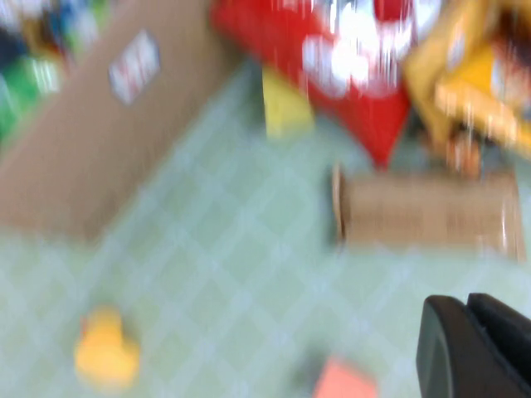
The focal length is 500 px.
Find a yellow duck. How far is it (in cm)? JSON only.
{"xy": [106, 351], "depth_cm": 40.5}
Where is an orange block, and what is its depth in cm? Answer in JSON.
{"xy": [344, 383], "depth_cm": 34.0}
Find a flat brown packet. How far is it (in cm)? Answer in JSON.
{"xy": [423, 214], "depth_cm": 36.0}
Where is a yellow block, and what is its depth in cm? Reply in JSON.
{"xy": [284, 105], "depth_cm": 37.5}
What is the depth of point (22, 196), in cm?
33.4
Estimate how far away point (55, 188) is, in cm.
35.3
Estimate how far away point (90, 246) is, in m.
0.463
